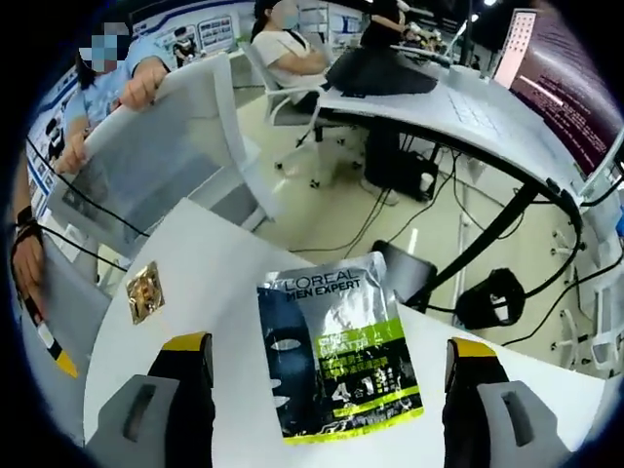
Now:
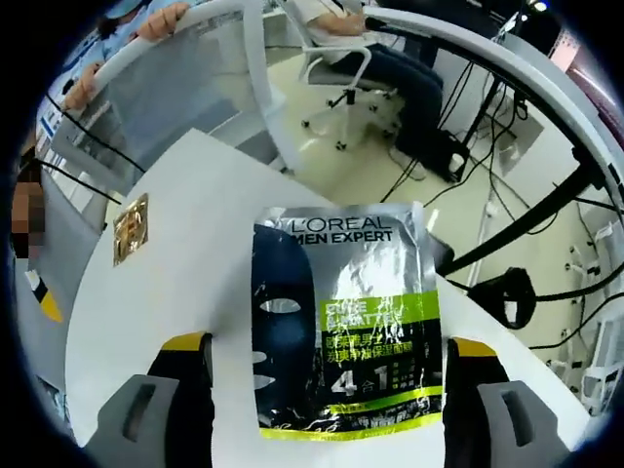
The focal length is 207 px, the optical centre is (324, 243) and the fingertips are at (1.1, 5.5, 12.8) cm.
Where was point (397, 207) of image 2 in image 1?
[361, 259]
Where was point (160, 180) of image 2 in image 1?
[163, 248]
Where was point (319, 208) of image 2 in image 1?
[302, 269]
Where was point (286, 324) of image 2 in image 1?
[292, 356]
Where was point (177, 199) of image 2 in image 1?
[184, 266]
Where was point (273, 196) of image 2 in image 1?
[264, 258]
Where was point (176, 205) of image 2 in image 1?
[185, 271]
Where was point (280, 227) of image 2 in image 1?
[276, 288]
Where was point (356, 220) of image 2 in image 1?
[332, 275]
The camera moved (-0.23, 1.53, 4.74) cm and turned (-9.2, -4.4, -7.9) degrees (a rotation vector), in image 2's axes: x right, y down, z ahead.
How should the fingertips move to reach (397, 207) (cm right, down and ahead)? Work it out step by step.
Same point in image 1: (361, 259)
Lens distortion: too large to triangulate
Estimated depth: about 13.6 cm
Right of the camera: about 5.1 cm
Down from the camera: about -2.5 cm
From the fingertips = (right, down, depth) - fingertips = (5.1, -2.5, 13.6) - (1.1, 5.5, 12.8) = (4.0, -8.0, 0.8) cm
Is that point where the fingertips would close? no
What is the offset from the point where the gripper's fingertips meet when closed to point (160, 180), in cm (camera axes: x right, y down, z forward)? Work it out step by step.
Same point in image 1: (163, 248)
Lens distortion: too large to triangulate
Estimated depth: about 16.0 cm
Right of the camera: about -17.4 cm
Down from the camera: about -6.7 cm
From the fingertips = (right, down, depth) - fingertips = (-17.4, -6.7, 16.0) - (1.1, 5.5, 12.8) = (-18.5, -12.2, 3.2) cm
Is that point where the fingertips would close? no
